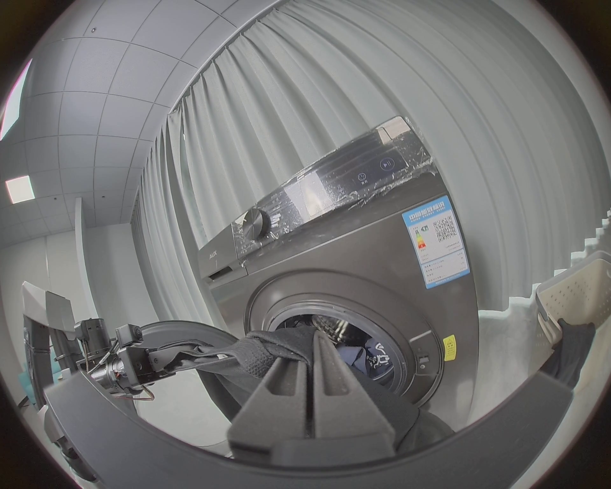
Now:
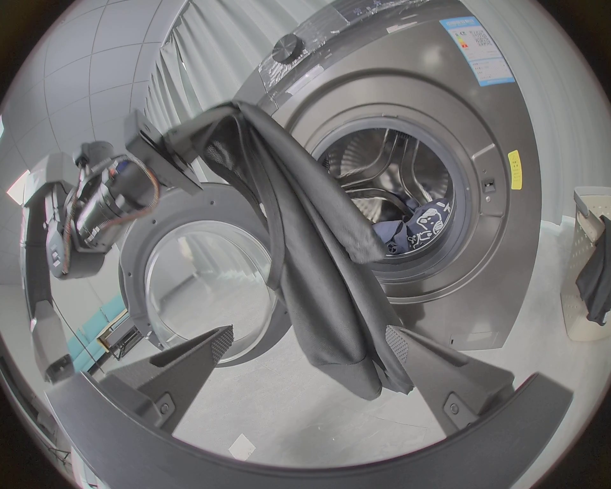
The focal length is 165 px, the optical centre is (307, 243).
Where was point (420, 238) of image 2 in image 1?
[379, 360]
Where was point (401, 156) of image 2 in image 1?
hidden
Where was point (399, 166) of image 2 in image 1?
hidden
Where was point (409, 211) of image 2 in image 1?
hidden
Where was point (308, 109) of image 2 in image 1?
[272, 283]
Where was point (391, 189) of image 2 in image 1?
hidden
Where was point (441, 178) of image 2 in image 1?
hidden
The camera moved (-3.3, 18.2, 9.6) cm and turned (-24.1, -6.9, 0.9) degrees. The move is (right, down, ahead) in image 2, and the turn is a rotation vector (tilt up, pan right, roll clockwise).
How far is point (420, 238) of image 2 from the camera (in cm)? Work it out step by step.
Match in image 1: (379, 360)
Lens distortion: too large to triangulate
Depth by eye: about 42.9 cm
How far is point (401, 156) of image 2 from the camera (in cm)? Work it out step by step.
Match in image 1: hidden, so can't triangulate
Depth by eye: about 42.9 cm
